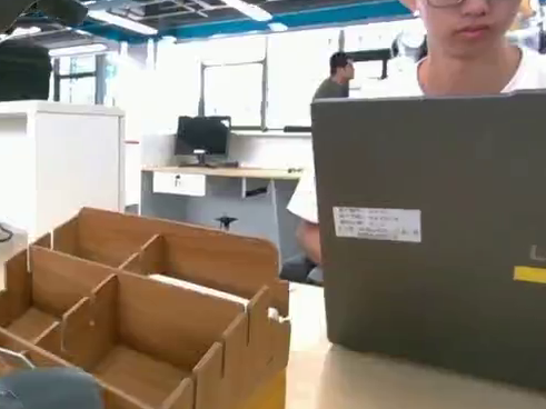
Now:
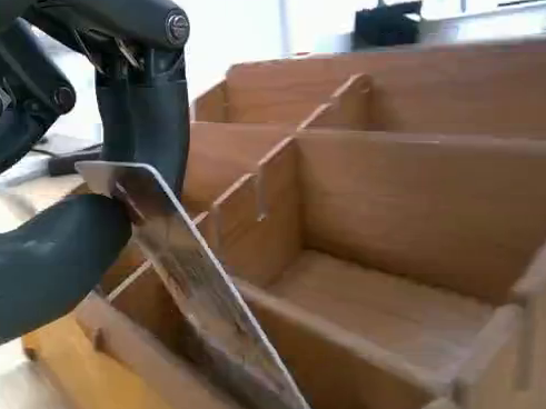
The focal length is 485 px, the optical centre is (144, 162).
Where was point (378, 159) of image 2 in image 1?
[159, 295]
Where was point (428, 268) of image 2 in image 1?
[181, 357]
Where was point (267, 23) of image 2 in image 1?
[105, 145]
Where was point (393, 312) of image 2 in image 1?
[161, 384]
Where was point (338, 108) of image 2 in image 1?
[143, 255]
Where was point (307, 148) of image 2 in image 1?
[123, 281]
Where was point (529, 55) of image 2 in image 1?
[234, 243]
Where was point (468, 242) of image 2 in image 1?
[198, 344]
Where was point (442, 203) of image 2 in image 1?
[187, 322]
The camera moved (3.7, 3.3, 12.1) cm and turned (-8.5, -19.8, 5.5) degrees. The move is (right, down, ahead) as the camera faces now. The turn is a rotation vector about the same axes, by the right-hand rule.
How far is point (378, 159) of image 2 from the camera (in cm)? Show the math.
Same point in image 1: (159, 295)
Lens distortion: small
Without the rotation = (159, 295) rotated by (8.5, 19.8, -5.5) degrees = (343, 216)
Disparity in y = 216 - 159 = 57 px
Pixels from centre = 216 - 162 = 54 px
Depth = (focal length * move down - pixels from centre * move ahead) / disparity = (485 * 3.3 - 54 * 12.1) / 57 = (1600.5 - 653.4) / 57 = 947.1 / 57 = 16.6 cm
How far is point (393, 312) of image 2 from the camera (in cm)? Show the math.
Same point in image 1: (161, 384)
Lens distortion: small
Without the rotation = (161, 384) rotated by (8.5, 19.8, -5.5) degrees = (351, 305)
Disparity in x = 351 - 393 = -42 px
Pixels from centre = 351 - 144 = 207 px
Depth = (focal length * move right - pixels from centre * move ahead) / disparity = (485 * 3.7 - 207 * 12.1) / (-42) = (1794.5 - 2504.7) / (-42) = -710.2 / (-42) = 16.9 cm
